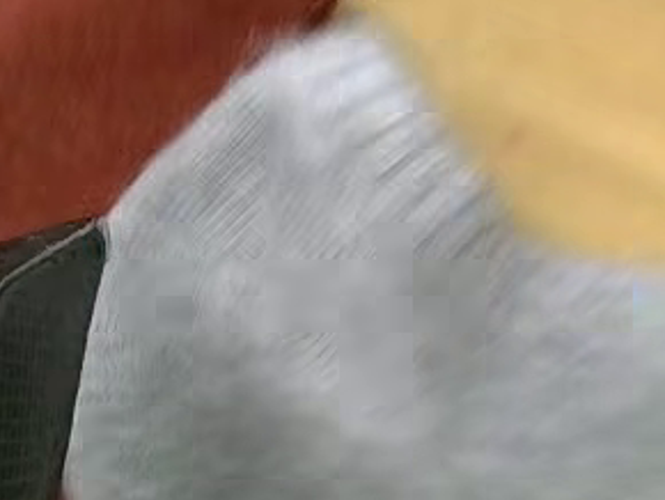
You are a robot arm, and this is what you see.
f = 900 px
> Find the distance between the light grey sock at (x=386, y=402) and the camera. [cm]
12.4 cm
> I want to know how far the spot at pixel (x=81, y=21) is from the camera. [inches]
5.5 in
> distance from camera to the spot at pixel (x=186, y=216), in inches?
5.1 in
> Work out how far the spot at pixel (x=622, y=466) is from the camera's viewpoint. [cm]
12.0 cm
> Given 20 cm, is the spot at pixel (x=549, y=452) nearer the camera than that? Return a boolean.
True
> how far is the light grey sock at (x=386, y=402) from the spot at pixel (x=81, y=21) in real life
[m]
0.076 m
